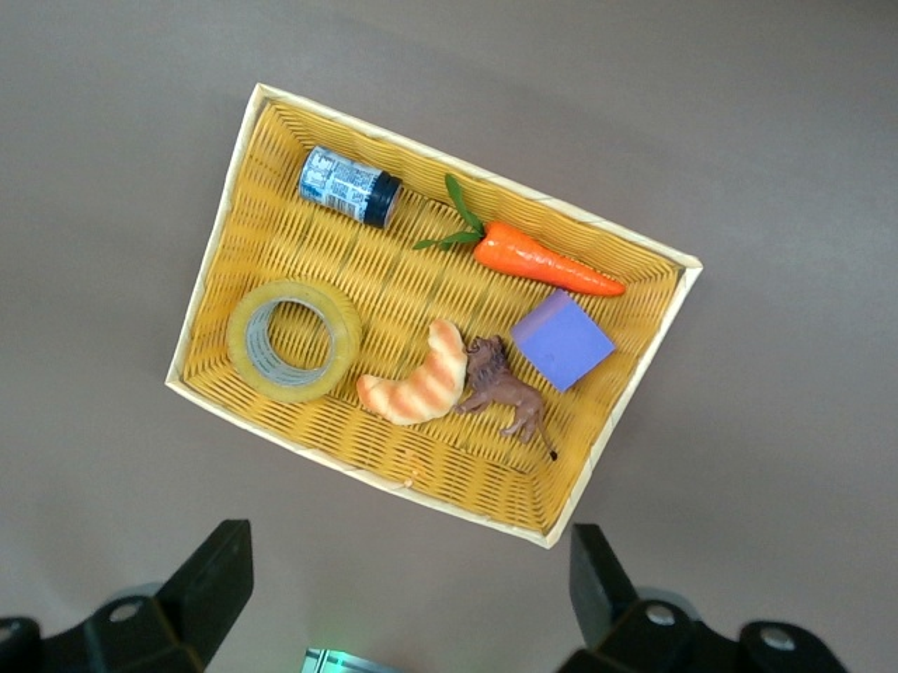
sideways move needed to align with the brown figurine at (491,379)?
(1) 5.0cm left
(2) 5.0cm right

(2) 5.0cm right

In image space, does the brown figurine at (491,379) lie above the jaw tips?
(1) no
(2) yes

(2) yes

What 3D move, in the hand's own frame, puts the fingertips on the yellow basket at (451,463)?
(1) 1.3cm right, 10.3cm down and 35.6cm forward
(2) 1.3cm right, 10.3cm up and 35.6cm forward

(1) 1.3cm right, 10.3cm down and 35.6cm forward

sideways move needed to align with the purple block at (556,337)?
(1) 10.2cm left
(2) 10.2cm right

(2) 10.2cm right

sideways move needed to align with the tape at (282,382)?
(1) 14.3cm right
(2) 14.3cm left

(2) 14.3cm left

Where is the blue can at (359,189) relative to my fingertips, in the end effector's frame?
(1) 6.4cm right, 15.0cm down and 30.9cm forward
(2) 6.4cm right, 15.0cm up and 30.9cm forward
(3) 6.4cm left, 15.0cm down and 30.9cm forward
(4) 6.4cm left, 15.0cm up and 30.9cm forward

(4) 6.4cm left, 15.0cm up and 30.9cm forward

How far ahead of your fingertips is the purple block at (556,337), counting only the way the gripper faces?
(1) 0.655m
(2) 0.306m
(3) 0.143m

(2) 0.306m

